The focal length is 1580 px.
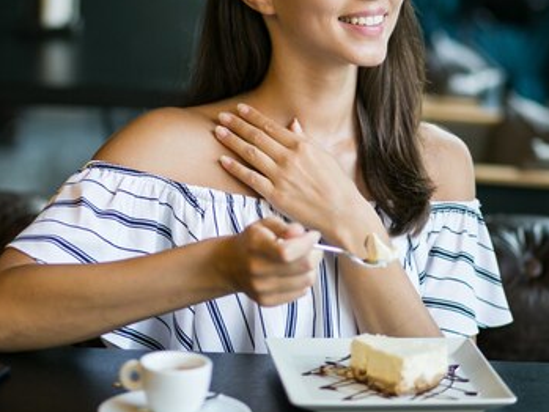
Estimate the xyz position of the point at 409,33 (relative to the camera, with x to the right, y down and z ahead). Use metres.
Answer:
(0.19, -0.25, 2.25)

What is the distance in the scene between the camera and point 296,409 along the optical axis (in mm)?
1709

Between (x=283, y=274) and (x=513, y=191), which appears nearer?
(x=283, y=274)

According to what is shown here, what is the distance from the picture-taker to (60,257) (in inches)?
77.3

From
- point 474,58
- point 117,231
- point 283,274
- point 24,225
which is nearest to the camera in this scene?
point 283,274

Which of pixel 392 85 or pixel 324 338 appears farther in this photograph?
pixel 392 85

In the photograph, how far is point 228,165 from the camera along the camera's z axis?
6.84ft

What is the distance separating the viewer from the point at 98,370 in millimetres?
1813

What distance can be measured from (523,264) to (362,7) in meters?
0.70

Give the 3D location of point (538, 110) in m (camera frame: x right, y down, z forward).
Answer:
(0.63, -0.23, 3.78)

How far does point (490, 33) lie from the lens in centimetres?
534

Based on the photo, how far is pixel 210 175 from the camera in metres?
2.11

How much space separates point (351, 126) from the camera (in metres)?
2.23

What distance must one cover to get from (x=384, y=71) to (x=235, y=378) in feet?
1.99

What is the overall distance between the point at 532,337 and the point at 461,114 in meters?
1.24

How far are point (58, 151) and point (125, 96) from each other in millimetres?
2441

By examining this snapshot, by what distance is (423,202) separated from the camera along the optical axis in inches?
85.5

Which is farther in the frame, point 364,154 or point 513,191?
point 513,191

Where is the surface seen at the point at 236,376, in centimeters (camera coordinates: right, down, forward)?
(-4, 19, 181)

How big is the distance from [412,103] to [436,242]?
0.67 feet

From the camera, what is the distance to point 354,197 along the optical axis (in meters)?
2.07

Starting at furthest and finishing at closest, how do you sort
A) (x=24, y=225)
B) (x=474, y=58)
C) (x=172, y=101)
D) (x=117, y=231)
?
(x=474, y=58), (x=172, y=101), (x=24, y=225), (x=117, y=231)

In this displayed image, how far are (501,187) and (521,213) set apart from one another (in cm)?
8
